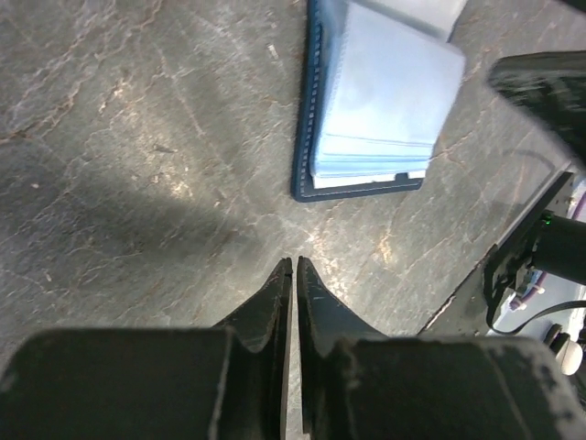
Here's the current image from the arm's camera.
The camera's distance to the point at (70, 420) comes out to 0.029 metres.
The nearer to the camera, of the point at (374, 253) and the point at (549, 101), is the point at (549, 101).
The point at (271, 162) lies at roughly 0.152 metres from the camera.
